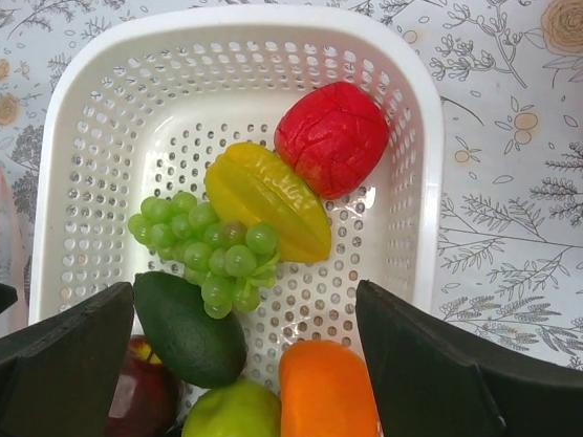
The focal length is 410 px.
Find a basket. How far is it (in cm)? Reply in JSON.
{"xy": [153, 100], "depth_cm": 30.9}
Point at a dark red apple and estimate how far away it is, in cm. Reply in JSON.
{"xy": [144, 409], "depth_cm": 27.1}
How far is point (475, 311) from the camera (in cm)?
27.0
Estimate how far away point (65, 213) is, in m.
0.280
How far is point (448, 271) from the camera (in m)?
0.275
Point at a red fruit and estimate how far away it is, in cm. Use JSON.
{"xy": [332, 136], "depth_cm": 22.9}
